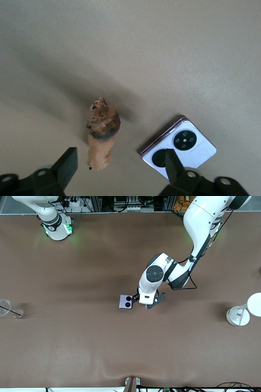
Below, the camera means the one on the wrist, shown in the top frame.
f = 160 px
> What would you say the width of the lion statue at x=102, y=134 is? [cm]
2.6 cm
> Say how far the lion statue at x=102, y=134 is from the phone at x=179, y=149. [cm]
11.8 cm
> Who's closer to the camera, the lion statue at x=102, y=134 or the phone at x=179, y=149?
the lion statue
